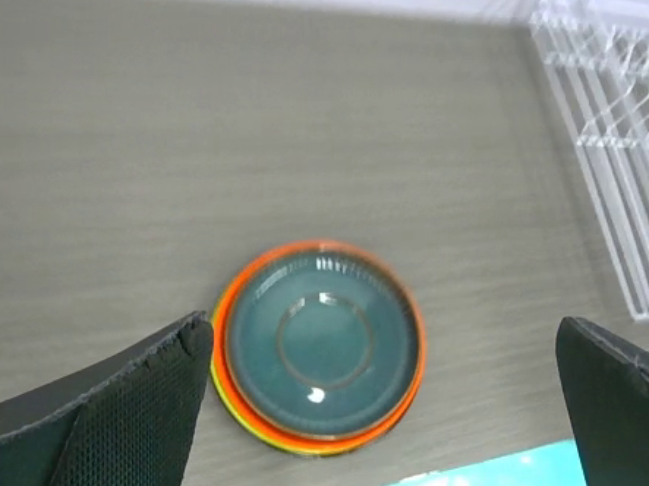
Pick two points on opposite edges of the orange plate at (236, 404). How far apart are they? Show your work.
Actual size: about 15.3 cm
Edges: (318, 240), (318, 454)
Size in the image = 454 - 240 = 214 px
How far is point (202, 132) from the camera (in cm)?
47.9
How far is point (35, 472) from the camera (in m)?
0.07
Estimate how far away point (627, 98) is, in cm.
50.4
